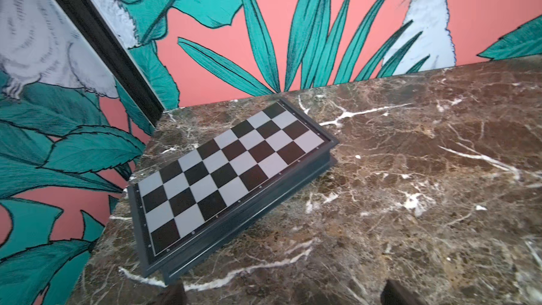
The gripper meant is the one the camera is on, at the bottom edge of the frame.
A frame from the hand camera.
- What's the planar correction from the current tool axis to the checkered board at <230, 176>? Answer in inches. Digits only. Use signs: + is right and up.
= [-2.6, -1.1]
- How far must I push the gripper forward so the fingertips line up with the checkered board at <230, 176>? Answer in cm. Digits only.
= 16.5
